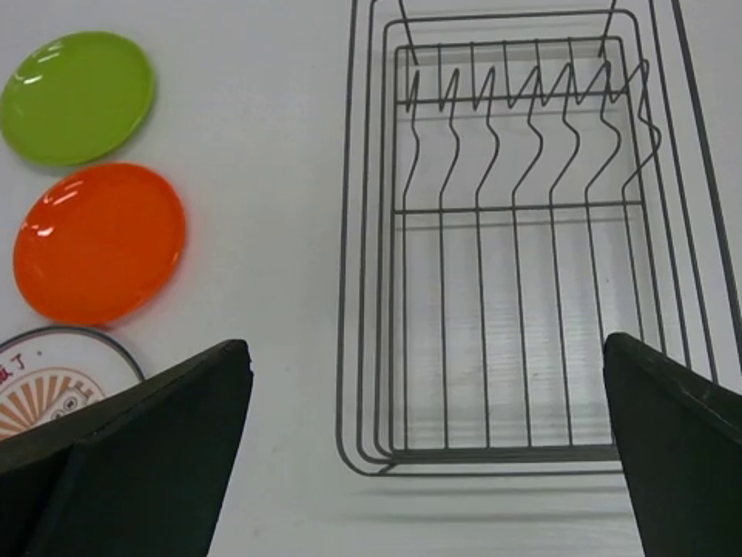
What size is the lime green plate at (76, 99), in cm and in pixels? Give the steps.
Actual size: about 15.2 cm
Edges: (2, 132), (150, 65)
Size in pixels = sqrt((150 - 2)^2 + (132 - 65)^2) = 162 px
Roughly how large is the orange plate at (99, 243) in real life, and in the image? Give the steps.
Actual size: about 15.0 cm
Edges: (24, 294), (175, 193)
Size in pixels = sqrt((175 - 24)^2 + (294 - 193)^2) = 182 px
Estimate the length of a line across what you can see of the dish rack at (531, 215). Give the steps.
Actual size: about 32.1 cm
Edges: (342, 209), (718, 203)
Size in pixels = sqrt((718 - 342)^2 + (209 - 203)^2) = 376 px
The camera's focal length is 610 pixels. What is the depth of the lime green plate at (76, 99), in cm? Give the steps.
Depth = focal length * actual size / size in pixels = 610 * 15.2 / 162 = 57.2 cm
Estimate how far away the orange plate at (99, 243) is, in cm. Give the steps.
Depth = focal length * actual size / size in pixels = 610 * 15.0 / 182 = 50.3 cm
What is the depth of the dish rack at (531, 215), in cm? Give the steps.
Depth = focal length * actual size / size in pixels = 610 * 32.1 / 376 = 52.1 cm
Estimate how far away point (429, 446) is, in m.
0.464
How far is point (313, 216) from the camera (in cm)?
53.4
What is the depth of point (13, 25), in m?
0.627
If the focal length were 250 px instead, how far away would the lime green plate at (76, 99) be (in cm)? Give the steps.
Depth = focal length * actual size / size in pixels = 250 * 15.2 / 162 = 23.5 cm
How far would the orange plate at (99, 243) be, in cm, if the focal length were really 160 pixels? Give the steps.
Depth = focal length * actual size / size in pixels = 160 * 15.0 / 182 = 13.2 cm
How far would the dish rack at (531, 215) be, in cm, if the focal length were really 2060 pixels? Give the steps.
Depth = focal length * actual size / size in pixels = 2060 * 32.1 / 376 = 175.9 cm
